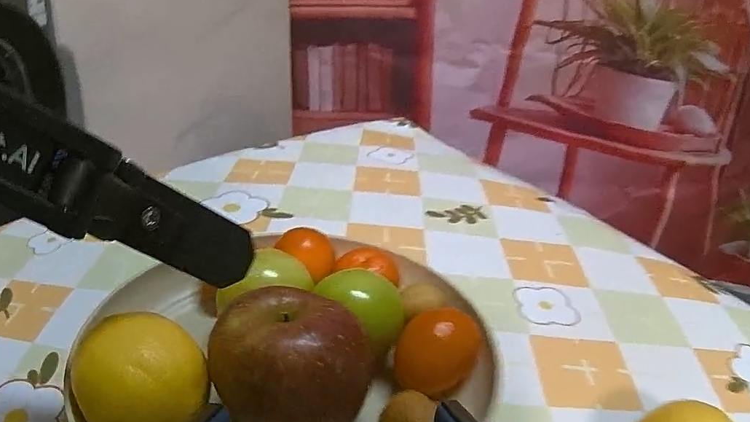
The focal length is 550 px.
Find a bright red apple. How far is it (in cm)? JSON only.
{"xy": [290, 356], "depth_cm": 18.7}
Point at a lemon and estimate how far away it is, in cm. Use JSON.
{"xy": [137, 369], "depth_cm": 18.8}
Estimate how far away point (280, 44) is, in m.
1.026
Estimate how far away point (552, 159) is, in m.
0.785
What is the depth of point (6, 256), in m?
0.351
